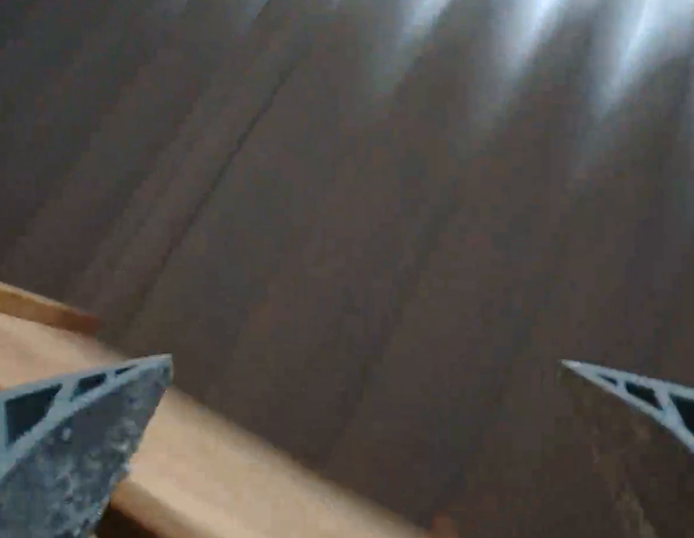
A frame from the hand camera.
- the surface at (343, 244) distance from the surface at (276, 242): 138 millimetres
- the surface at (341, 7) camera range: 1320 millimetres
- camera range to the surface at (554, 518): 963 millimetres
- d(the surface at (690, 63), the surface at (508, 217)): 545 millimetres
